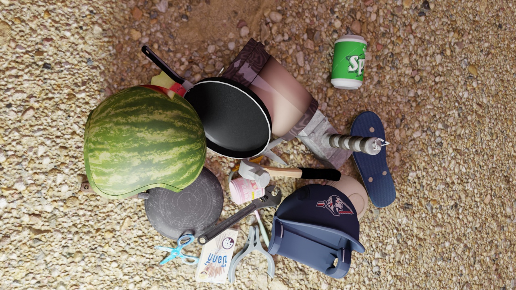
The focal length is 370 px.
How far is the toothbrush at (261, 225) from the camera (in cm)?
103.7
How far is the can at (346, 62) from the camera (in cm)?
104.3
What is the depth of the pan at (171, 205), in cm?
91.4
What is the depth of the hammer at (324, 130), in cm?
92.2
